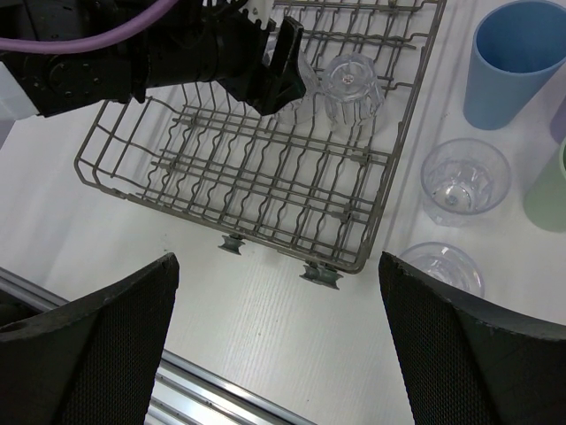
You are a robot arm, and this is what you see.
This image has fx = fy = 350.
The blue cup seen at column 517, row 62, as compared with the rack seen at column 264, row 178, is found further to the right in the image.
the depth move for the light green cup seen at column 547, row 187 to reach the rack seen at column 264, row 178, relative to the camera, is farther
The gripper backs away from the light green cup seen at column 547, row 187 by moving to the left.
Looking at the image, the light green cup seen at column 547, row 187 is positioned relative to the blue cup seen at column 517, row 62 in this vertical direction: down.
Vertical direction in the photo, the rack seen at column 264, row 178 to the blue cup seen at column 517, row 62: up.
